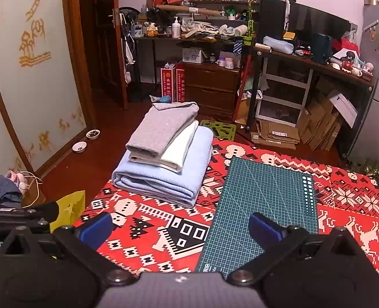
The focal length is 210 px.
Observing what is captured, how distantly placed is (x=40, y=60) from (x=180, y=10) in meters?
1.269

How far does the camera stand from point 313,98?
1.649 meters

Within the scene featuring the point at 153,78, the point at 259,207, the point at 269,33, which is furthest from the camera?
the point at 153,78

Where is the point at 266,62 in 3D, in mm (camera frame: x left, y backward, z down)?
(-693, -1692, -821)

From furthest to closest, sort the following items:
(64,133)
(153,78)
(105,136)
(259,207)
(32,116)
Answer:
(153,78), (105,136), (64,133), (32,116), (259,207)

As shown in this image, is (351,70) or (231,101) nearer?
(351,70)

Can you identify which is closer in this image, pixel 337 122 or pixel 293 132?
pixel 337 122

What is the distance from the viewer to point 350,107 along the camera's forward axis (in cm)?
129.8

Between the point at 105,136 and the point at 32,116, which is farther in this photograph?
the point at 105,136

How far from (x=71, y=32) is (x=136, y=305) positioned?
1.732 metres

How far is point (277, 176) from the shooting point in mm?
657

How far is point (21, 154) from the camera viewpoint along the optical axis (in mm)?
1081

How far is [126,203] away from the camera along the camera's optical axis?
55.7 centimetres

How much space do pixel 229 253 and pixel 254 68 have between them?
1.436 m

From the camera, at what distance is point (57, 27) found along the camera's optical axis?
3.574ft

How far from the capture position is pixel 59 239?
65 mm

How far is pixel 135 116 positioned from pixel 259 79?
1200 mm

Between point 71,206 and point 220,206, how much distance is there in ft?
2.265

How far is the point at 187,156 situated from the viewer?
605 millimetres

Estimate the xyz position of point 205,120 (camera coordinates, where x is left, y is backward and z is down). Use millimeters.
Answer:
(-133, -1815, -286)

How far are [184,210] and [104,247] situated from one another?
0.230 meters

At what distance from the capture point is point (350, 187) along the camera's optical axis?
23.95 inches

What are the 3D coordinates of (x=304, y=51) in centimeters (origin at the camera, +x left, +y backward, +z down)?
(-88.9, -131.8, -78.9)
